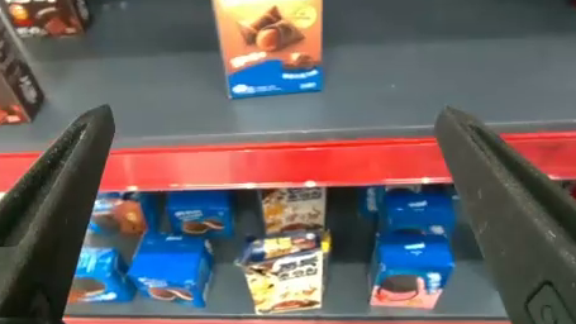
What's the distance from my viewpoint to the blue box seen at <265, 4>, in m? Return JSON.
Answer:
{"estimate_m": 0.318}
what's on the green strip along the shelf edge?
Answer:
the strip is red, and it looks blank
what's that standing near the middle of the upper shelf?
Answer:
an orange and blue snack box
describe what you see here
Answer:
two dark grey shelves hold packaged snacks, with a red strip along the edge between them. the lower shelf has blue boxes on the left and right and cream-coloured packages in the middle, while the upper one has just a few boxes. two dark gripper fingers reach in from the sides.
